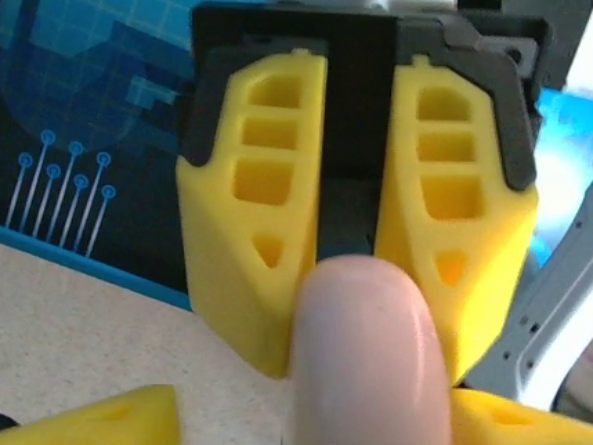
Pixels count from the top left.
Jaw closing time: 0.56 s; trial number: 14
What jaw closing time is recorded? The recorded jaw closing time is 0.56 s.
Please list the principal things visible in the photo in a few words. Yellow gripper jaws, fingertip, patterned mat, speckled surface
Need depth of the spot at pixel (459, 191) from the camera. 9.7 centimetres or so.
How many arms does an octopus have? An octopus has eight arms.
What's the range from the camera to the point @ (366, 398)? That's 6.6 centimetres.
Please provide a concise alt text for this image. A rounded, pinkish fingertip is held at the tips of two yellow gripper jaws above a patterned mat and a pale surface.
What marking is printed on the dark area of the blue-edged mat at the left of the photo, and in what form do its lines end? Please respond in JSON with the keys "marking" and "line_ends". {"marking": "thin parallel lines resembling circuit traces", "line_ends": "small blue circles"}
